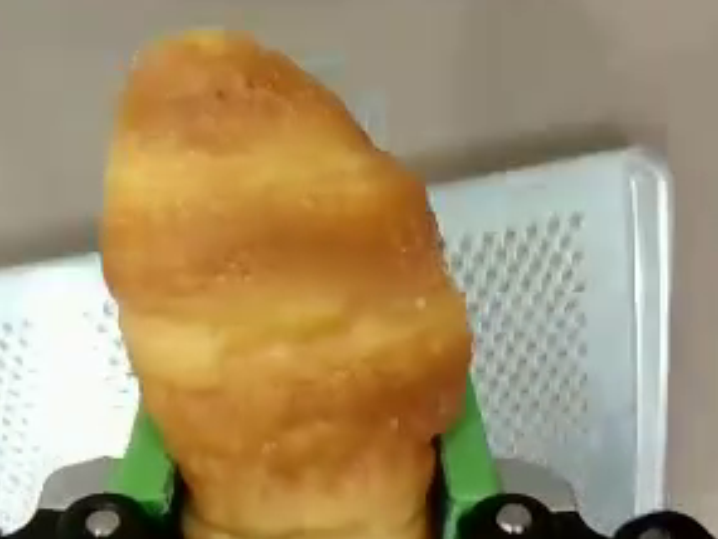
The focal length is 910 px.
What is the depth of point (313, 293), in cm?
10.6
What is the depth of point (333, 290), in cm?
10.7
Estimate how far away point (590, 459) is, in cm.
35.7
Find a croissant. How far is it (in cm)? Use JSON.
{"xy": [273, 255], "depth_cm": 10.7}
